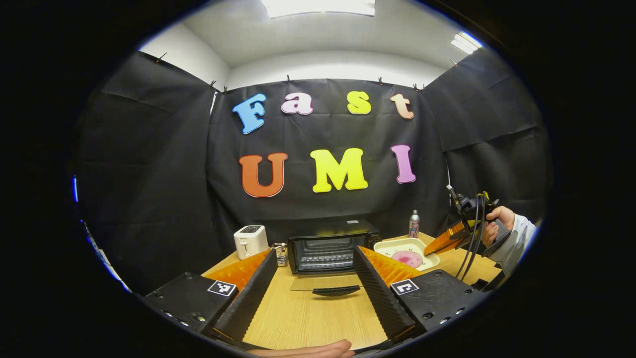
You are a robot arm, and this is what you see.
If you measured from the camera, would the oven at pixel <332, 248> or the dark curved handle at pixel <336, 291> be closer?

The dark curved handle.

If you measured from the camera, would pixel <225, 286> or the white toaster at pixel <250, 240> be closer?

Pixel <225, 286>.

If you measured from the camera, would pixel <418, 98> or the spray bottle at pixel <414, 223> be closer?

The spray bottle at pixel <414, 223>.

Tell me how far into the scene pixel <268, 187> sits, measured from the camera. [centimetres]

89.9 cm.

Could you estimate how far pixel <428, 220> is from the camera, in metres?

0.852 m.

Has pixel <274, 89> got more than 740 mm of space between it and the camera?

Yes.

